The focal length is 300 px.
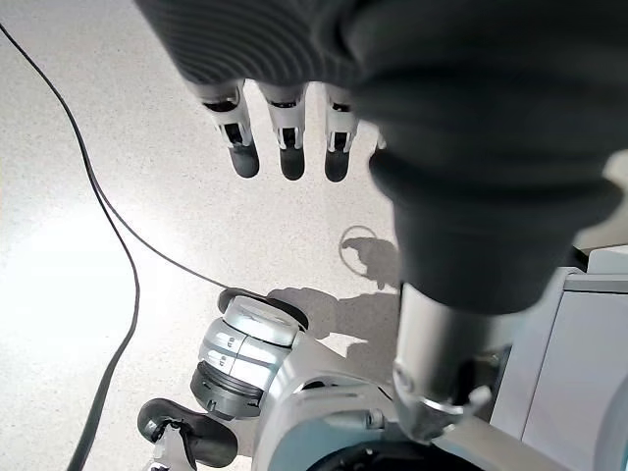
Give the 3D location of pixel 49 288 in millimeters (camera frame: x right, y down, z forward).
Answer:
(-476, 55, 554)

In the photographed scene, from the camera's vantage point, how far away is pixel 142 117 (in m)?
0.627

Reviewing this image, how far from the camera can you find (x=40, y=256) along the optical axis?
557 mm

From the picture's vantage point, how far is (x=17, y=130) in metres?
0.569

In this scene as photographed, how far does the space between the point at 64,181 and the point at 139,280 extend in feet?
0.767

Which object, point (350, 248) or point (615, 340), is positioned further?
point (350, 248)

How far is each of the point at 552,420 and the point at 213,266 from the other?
694 millimetres

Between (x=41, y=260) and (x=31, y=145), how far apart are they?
0.220 meters

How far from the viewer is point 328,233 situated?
72.4 centimetres

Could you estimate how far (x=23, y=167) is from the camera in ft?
1.857

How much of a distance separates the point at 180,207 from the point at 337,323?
430 millimetres

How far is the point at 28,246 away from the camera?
0.554 m

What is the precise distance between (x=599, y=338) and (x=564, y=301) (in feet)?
0.343

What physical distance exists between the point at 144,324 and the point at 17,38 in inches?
24.29

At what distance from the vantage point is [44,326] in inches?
21.44

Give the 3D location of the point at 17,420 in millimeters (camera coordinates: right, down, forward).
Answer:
(-503, 278, 516)

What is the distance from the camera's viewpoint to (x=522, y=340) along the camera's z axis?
2.191ft

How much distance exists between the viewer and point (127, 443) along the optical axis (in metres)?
0.558

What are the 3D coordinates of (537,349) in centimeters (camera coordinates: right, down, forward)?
(47.0, 18.8, 62.5)
